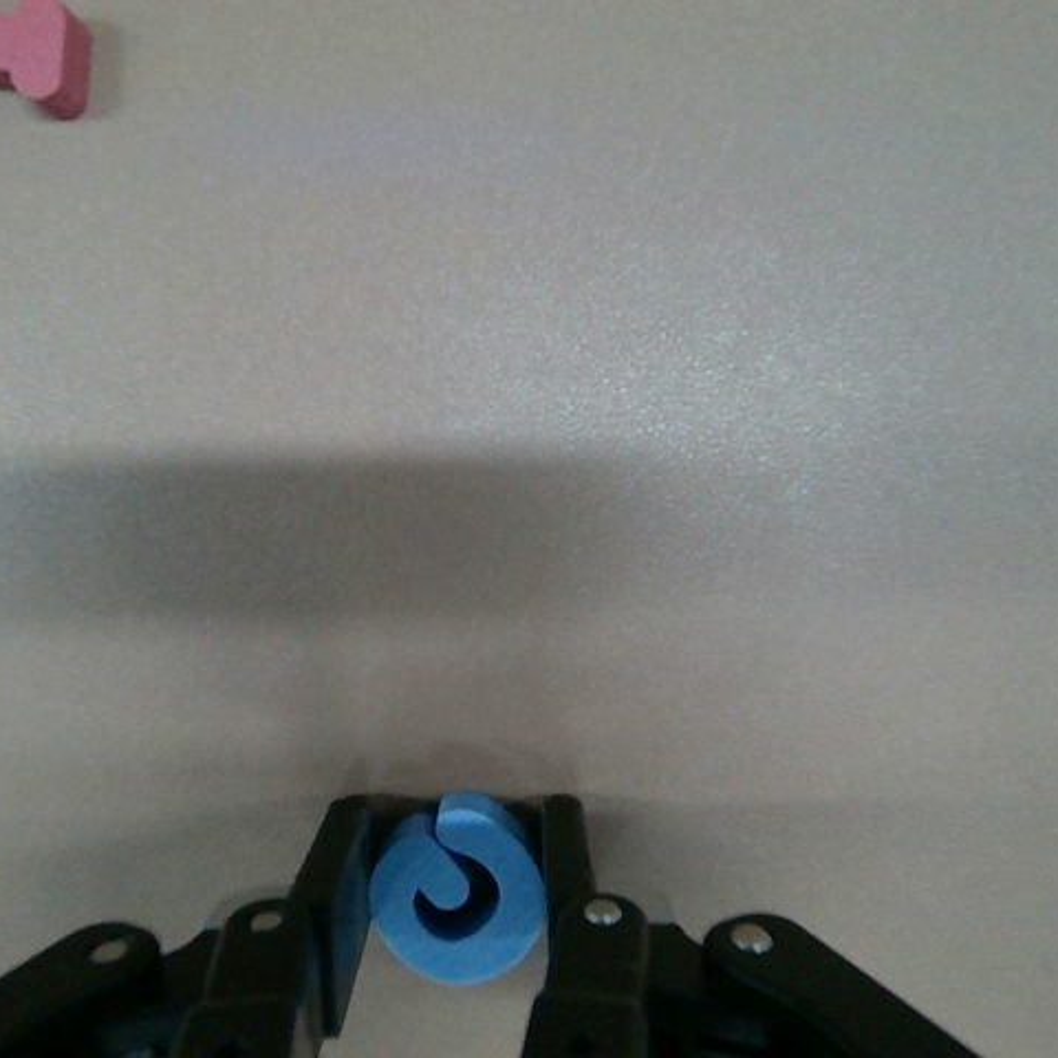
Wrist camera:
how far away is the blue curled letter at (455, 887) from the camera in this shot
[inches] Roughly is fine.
about 6 in
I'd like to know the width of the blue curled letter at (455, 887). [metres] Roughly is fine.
about 0.03 m
